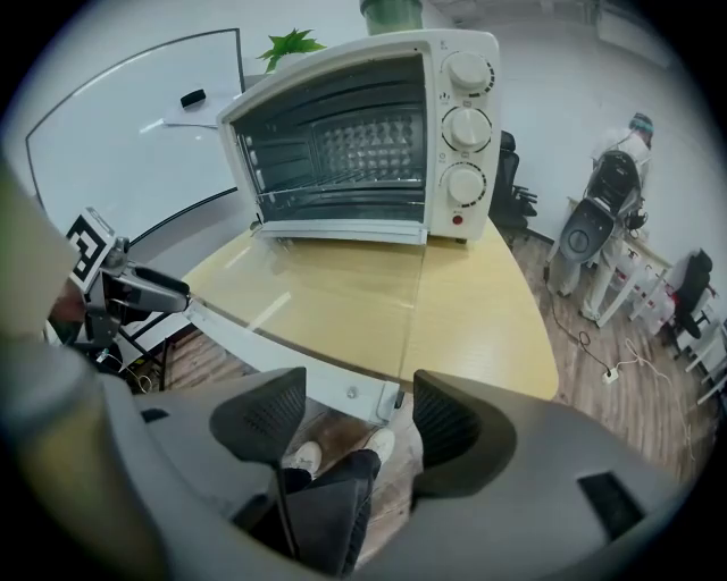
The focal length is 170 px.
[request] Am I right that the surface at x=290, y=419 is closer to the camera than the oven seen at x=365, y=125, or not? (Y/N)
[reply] Y
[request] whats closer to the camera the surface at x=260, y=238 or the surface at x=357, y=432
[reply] surface at x=260, y=238
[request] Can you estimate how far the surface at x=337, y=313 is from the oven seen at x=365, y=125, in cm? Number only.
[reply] 44.2
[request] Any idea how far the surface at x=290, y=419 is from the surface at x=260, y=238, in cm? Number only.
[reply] 38.6
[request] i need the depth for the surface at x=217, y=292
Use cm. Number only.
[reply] 22.6
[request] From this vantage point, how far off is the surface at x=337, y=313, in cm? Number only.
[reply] 16.9
